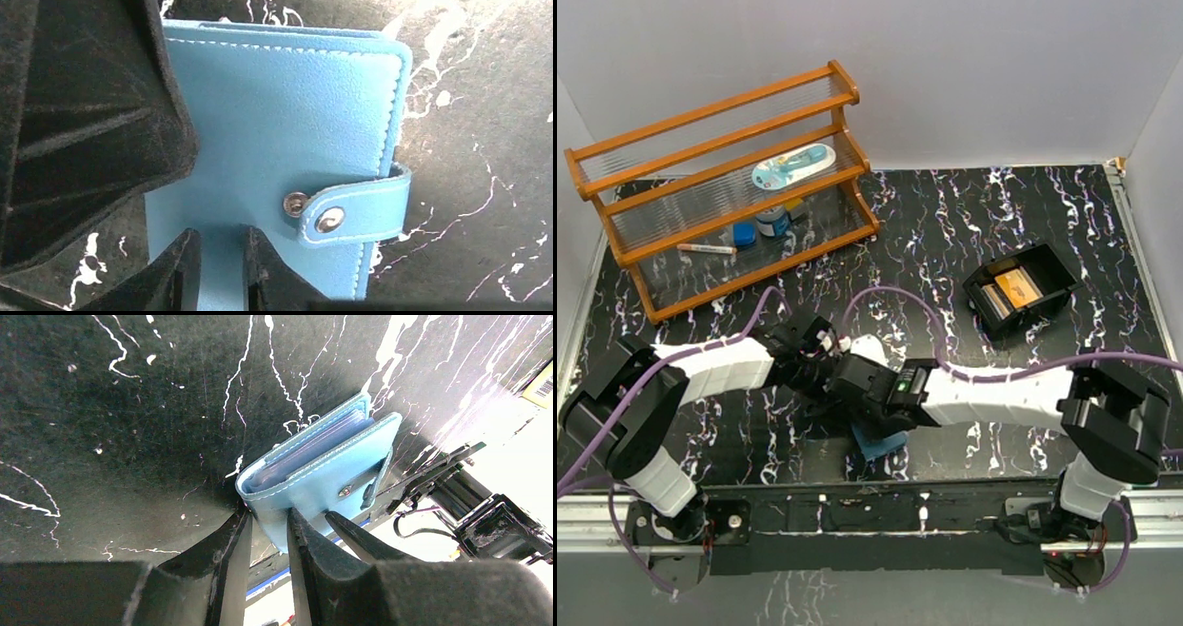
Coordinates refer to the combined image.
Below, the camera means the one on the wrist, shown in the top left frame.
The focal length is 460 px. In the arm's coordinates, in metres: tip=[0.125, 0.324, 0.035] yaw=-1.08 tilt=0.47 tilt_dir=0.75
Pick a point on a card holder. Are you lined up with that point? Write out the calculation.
Card holder: pixel (290, 107)
Spot straight below the gripper: (221, 232)
Error right in the image ≈ 0.022 m
Error up in the image ≈ 0.044 m
Image right, in the arm's axes = (cos(yaw), sin(yaw)) = (cos(-1.08), sin(-1.08)) = (0.471, -0.882)
Image up, in the arm's axes = (-sin(yaw), cos(yaw)) = (0.882, 0.471)
Move = error right × image right + error up × image up = 0.022 × (0.471, -0.882) + 0.044 × (0.882, 0.471) = (0.049, 0.001) m
New position = tip + move = (0.125, 0.324) + (0.049, 0.001) = (0.174, 0.325) m
Length of the move = √(0.049² + 0.001²) = 0.049 m
Lined up (within 0.02 m)? 0.049 ≥ 0.02, so no
